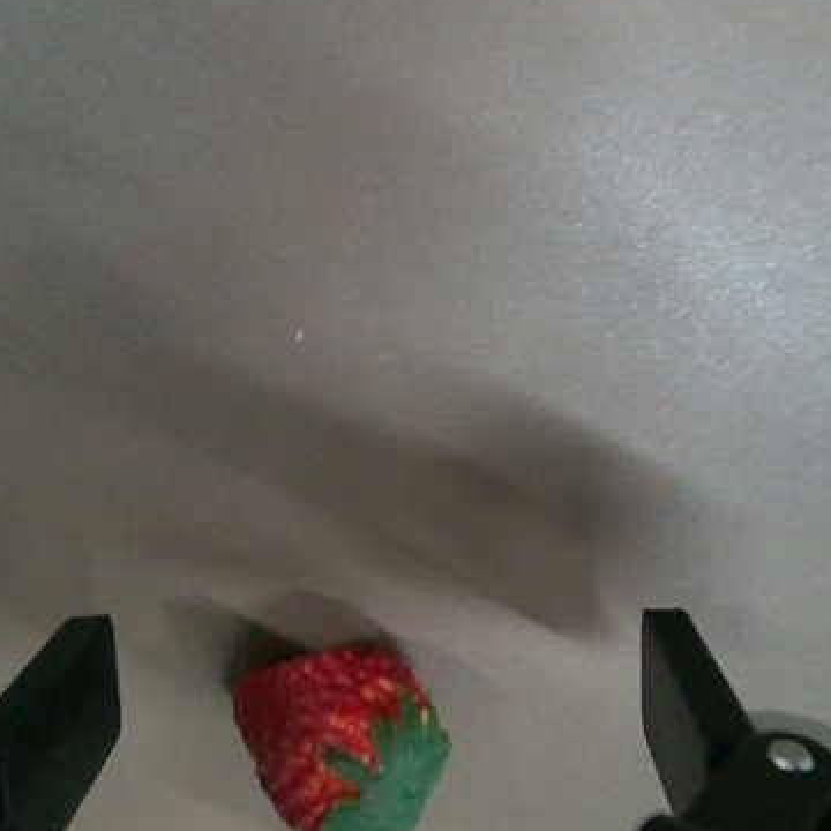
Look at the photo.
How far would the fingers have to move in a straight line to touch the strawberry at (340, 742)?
Estimated at 25 millimeters.
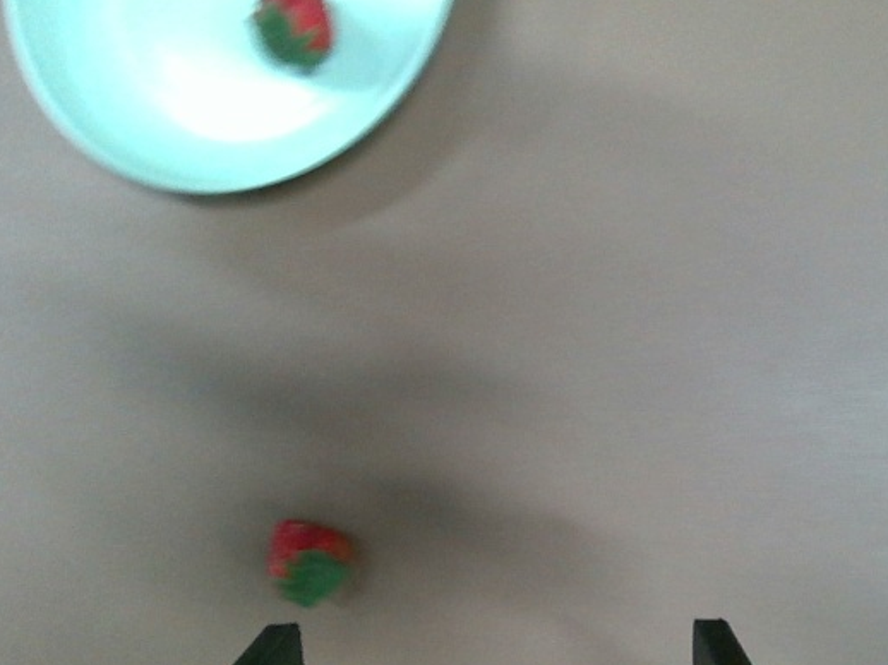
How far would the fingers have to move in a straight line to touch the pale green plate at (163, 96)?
Estimated at 275 millimeters.
